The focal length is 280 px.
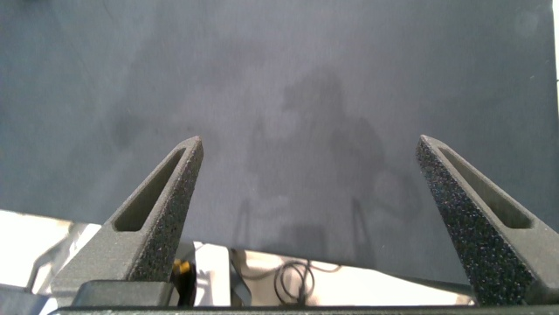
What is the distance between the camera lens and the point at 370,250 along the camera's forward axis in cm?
25.9

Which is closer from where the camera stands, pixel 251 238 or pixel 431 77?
pixel 251 238

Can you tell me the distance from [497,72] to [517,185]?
119mm

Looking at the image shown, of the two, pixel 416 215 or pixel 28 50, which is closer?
pixel 416 215

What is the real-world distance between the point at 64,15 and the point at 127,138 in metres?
0.164

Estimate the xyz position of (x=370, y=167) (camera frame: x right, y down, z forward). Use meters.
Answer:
(0.084, 0.009, 0.274)

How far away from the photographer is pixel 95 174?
27.4 cm

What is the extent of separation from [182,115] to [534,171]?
350 millimetres

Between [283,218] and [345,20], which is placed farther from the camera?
[345,20]

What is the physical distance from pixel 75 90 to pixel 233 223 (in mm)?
215

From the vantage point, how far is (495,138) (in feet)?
0.916

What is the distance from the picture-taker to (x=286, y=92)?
0.949 ft

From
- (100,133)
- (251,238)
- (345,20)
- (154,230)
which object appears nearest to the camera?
(154,230)

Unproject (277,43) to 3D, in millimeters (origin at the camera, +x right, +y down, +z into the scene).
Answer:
(-6, -121, 300)

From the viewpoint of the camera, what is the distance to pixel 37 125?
0.284 metres

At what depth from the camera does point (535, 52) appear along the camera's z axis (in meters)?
0.298

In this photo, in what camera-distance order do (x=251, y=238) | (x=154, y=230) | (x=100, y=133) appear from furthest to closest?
(x=100, y=133), (x=251, y=238), (x=154, y=230)

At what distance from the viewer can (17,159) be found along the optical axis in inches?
10.90

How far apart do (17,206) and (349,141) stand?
0.324 meters

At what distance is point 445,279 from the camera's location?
254 millimetres

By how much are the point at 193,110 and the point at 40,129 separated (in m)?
0.155

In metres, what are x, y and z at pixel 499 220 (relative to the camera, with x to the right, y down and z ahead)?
(0.061, 0.018, 0.079)

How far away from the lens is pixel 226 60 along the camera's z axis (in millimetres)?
296
